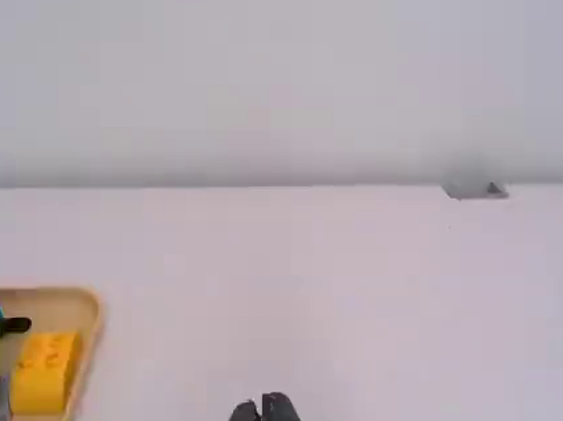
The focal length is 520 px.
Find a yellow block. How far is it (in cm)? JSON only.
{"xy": [45, 372], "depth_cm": 31.5}
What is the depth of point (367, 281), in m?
0.425
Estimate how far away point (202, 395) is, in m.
0.327
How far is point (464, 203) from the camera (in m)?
0.537
